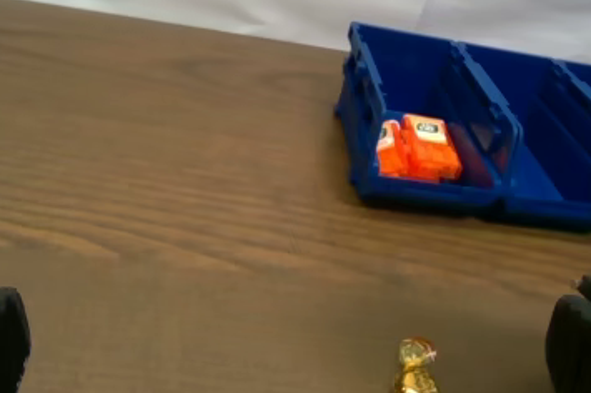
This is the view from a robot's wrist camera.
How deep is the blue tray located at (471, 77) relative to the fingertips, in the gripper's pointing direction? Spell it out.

three hundred thirty-five millimetres

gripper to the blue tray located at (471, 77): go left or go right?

right

